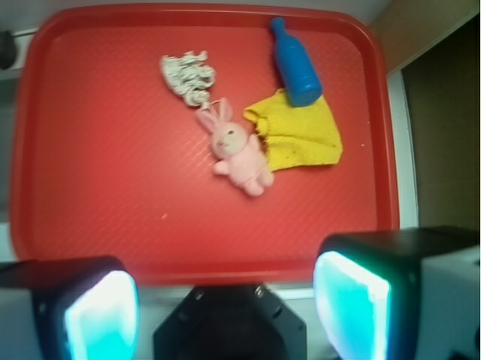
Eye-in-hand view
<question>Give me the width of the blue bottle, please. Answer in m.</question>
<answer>About 0.032 m across.</answer>
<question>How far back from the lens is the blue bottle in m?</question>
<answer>The blue bottle sits about 0.239 m away.</answer>
